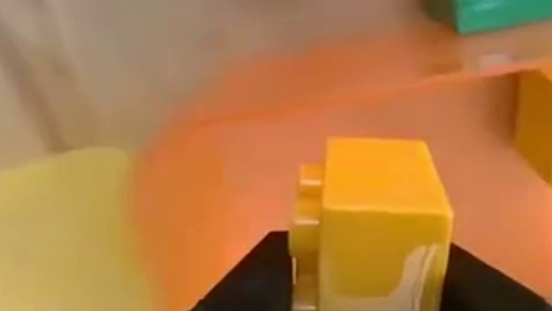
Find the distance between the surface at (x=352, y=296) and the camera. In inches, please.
3.3 inches.
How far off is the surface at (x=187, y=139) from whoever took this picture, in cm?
18.1 centimeters.
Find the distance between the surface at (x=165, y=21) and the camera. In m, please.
0.166 meters.
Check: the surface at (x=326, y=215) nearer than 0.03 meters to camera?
No.
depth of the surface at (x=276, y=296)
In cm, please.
7.5 centimeters.
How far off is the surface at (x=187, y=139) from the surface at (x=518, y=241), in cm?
12.2 centimeters.
